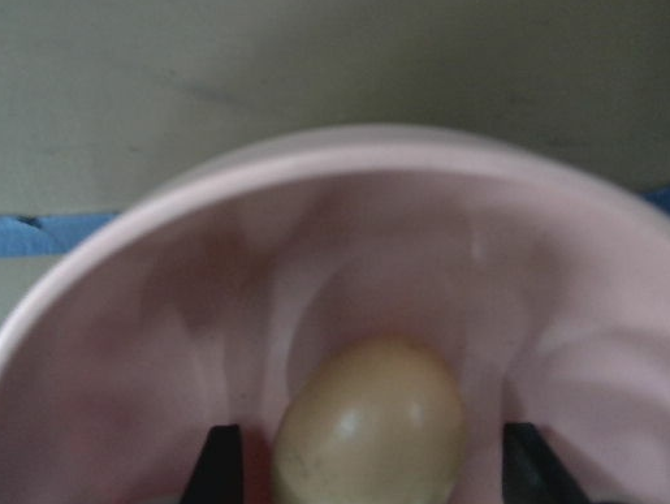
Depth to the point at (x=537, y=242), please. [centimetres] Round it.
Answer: 13
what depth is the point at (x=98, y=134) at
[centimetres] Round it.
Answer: 12
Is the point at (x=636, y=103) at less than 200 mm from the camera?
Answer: Yes
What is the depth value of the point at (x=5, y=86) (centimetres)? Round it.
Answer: 12
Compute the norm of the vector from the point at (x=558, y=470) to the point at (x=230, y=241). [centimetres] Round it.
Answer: 8
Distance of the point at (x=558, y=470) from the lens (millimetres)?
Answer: 123
